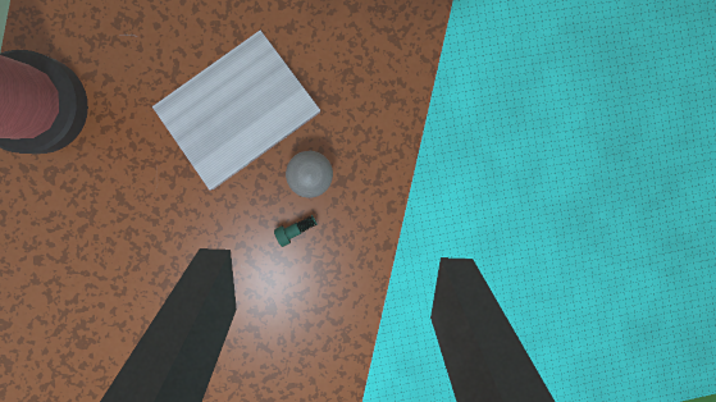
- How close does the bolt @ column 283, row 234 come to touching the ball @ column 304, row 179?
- 0.8 inches
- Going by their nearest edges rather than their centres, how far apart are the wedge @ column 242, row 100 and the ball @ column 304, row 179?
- 0.8 inches
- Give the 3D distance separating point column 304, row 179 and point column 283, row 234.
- 2.4 inches
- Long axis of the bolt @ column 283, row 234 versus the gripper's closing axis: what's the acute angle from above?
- 28°
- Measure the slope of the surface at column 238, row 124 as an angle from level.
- 10°
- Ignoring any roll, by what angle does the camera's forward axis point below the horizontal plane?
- 79°
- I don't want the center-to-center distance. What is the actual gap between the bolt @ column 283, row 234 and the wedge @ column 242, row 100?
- 2.5 inches
